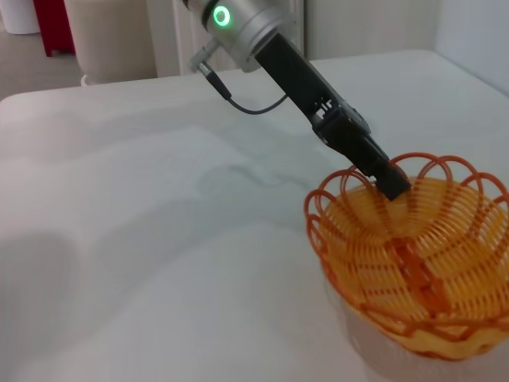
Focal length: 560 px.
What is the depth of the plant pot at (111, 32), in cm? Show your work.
Physical size: about 25.3 cm
Edges: (73, 37), (149, 26)
Apparent size = sqrt((149 - 73)^2 + (37 - 26)^2) = 77 px
Depth = focal length * physical size / apparent size = 560 * 25.3 / 77 = 184.0 cm
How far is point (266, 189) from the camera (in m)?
0.492
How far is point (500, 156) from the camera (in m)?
0.527
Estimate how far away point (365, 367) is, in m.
0.323
